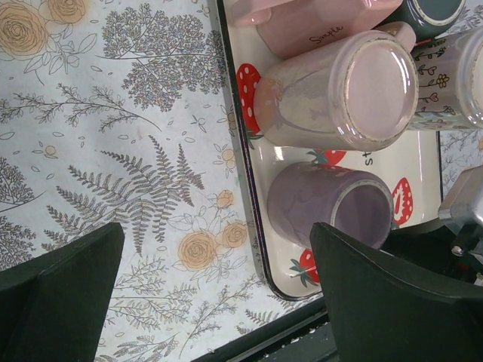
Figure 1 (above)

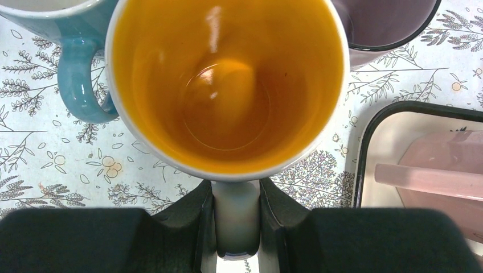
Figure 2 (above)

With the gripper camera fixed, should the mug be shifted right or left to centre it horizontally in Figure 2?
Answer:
Right.
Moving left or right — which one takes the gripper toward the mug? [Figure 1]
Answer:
Right.
